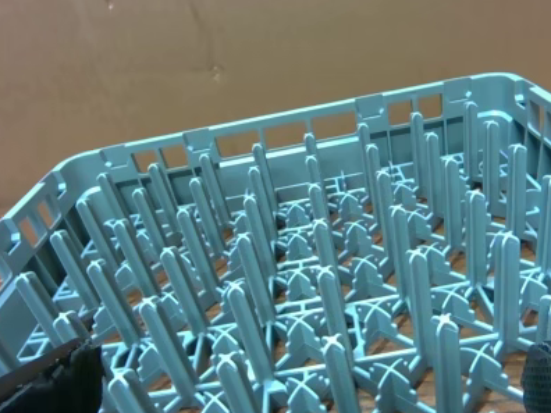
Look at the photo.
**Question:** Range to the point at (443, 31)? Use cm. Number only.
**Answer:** 52.5

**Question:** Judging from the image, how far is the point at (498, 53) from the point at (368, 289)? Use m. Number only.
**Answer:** 0.371

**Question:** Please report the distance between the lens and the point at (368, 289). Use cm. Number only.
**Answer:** 35.2

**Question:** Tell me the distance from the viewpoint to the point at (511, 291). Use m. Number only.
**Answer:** 0.259

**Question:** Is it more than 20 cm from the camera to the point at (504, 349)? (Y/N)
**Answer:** Y

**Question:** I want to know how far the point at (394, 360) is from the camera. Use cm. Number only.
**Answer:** 27.8

